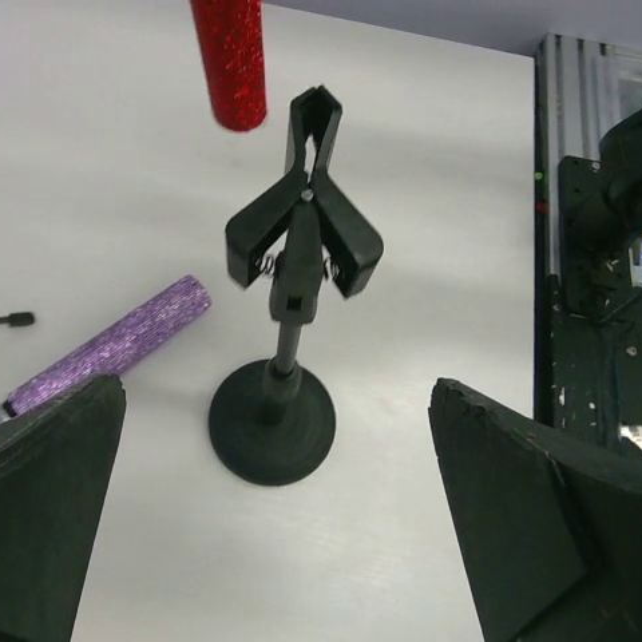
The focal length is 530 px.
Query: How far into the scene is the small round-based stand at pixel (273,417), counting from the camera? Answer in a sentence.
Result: It's about 0.427 meters away.
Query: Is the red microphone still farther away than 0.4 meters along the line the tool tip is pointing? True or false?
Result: False
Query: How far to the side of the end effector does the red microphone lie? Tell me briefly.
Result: Looks like 0.027 meters left.
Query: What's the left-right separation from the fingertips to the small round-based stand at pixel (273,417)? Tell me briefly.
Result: From here, 0.007 meters left.
